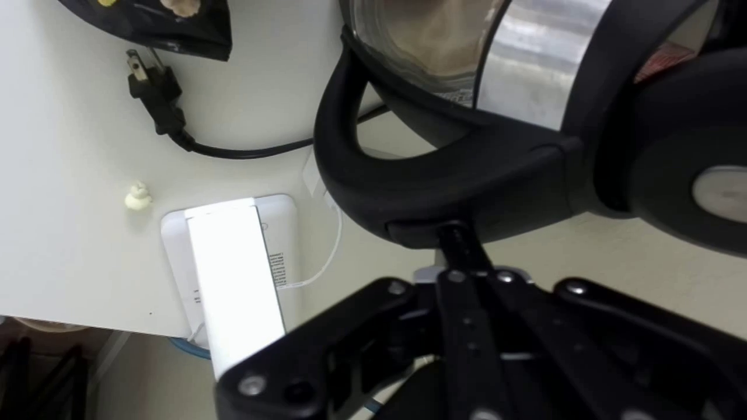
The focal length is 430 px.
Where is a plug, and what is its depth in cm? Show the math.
Pixel: (154, 85)
Endpoints: (145, 107), (181, 90)
Span in pixels = sqrt((181 - 145)^2 + (107 - 90)^2) = 40 px
Physical span: about 2.4 cm
Distance from the camera = focal length * physical span / span in pixels = 430 * 2.4 / 40 = 25.8 cm
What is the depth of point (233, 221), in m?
0.213
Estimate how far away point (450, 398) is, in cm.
7.4
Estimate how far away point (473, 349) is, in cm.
8.9
